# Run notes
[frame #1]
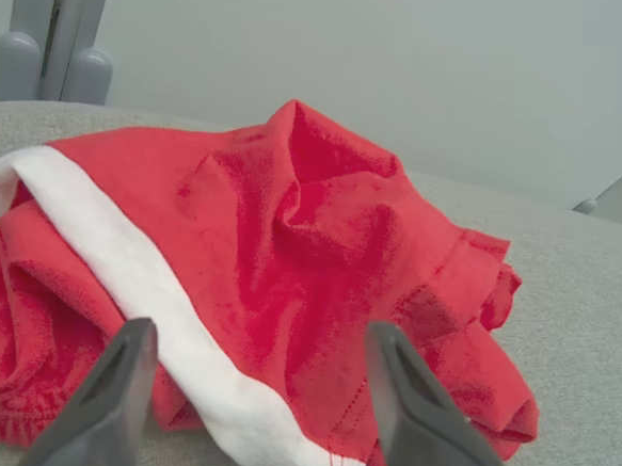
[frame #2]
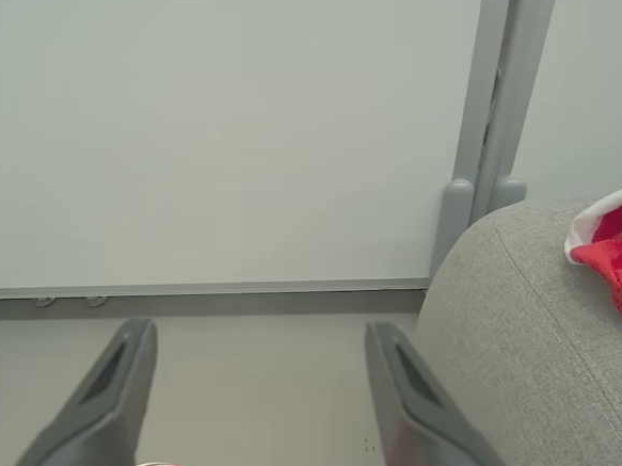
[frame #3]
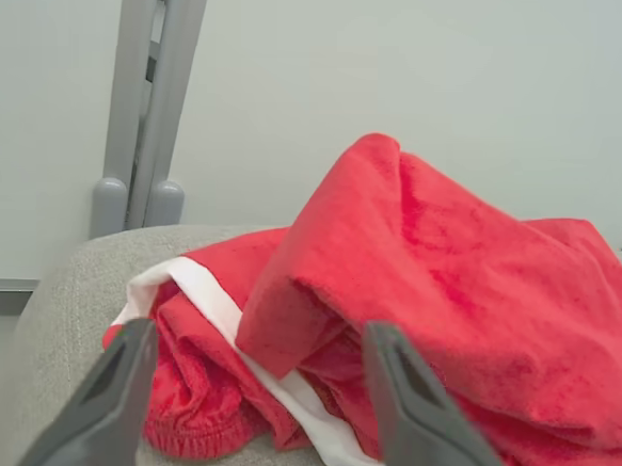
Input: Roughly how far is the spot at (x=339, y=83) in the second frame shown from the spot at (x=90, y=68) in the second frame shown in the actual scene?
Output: 304 mm
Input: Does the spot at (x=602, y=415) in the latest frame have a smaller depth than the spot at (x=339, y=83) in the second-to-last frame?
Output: yes
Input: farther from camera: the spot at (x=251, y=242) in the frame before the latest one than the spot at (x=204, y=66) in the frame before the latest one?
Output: yes
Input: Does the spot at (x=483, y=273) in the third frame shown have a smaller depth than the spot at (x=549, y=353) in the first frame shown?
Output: yes
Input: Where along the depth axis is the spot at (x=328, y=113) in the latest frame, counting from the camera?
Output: 671 mm
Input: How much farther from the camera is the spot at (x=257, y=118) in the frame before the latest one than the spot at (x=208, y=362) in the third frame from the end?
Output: 531 mm
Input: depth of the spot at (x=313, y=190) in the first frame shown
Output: 211 mm
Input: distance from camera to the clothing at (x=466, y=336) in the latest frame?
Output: 184 mm
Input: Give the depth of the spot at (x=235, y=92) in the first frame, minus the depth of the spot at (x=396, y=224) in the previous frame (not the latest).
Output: -146 mm
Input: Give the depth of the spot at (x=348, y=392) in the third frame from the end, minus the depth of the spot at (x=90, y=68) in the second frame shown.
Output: -462 mm
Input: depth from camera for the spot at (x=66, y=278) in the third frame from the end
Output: 137 mm
